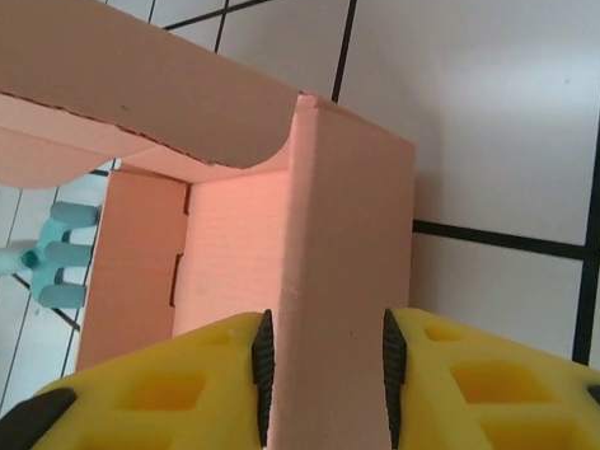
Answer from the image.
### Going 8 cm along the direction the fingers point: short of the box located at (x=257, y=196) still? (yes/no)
Yes

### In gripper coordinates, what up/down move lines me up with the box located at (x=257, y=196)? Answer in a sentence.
Go 3.9 cm down.

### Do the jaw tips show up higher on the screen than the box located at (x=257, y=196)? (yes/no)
No.

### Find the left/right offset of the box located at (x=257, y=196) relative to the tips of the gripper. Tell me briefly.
Probably 2.8 cm to the left.

